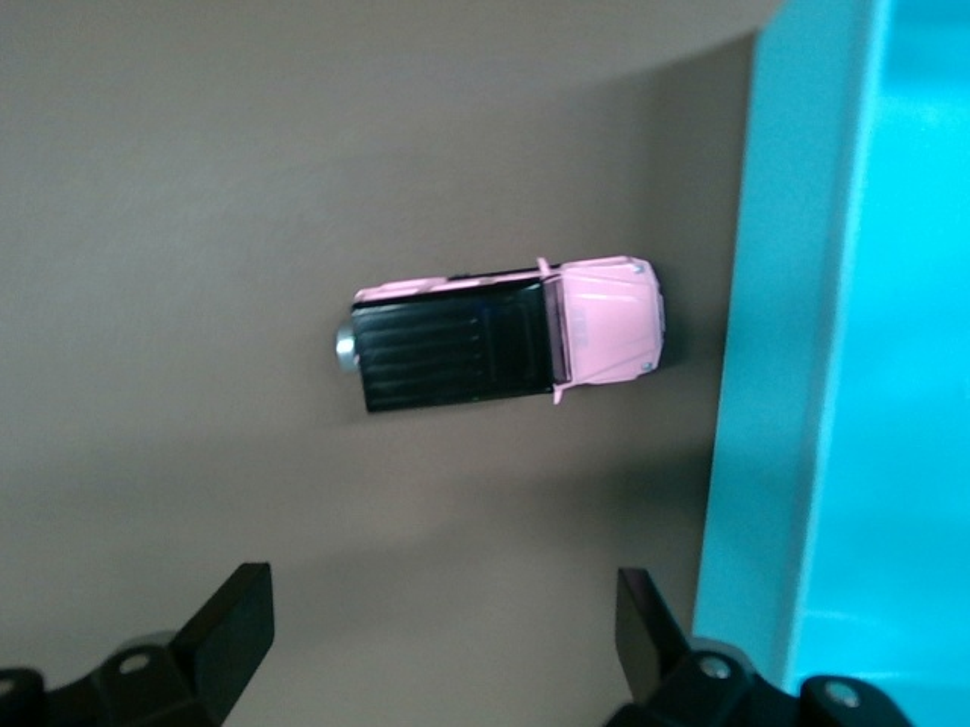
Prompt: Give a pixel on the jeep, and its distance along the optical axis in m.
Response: (510, 332), 0.221 metres

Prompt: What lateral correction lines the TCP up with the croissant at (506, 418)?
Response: Not in frame

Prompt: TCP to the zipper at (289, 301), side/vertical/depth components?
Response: Not in frame

